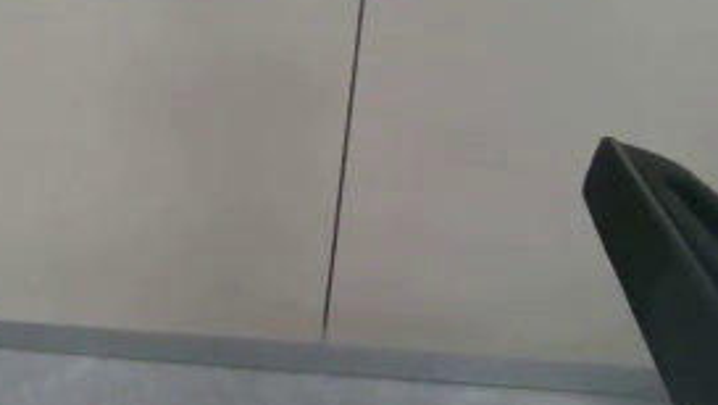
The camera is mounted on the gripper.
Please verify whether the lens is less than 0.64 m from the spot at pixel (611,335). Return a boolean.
False
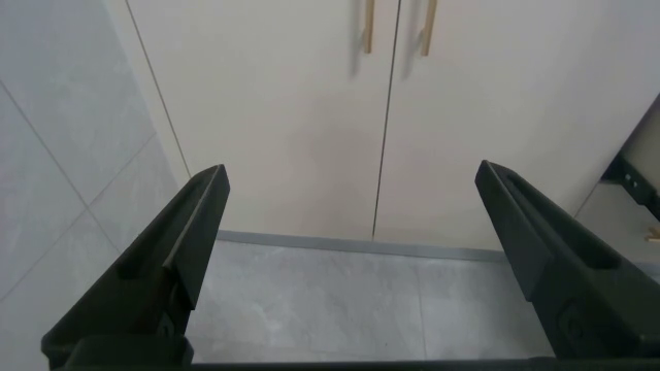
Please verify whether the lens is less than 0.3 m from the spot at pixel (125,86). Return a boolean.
False
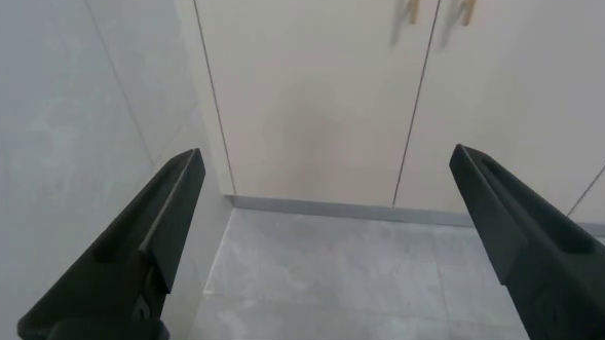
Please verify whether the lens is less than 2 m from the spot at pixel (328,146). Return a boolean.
True
